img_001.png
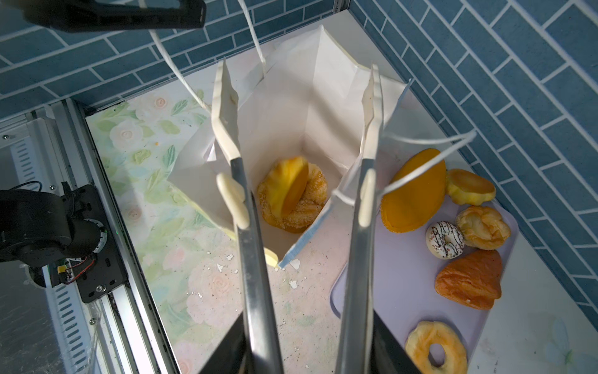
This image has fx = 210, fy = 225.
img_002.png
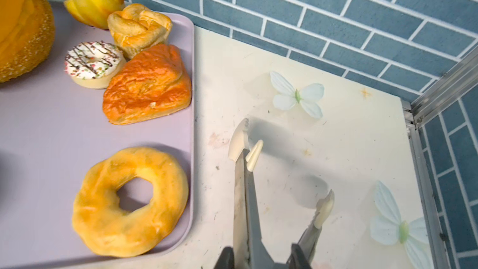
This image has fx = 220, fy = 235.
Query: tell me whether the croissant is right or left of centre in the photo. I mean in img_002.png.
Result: left
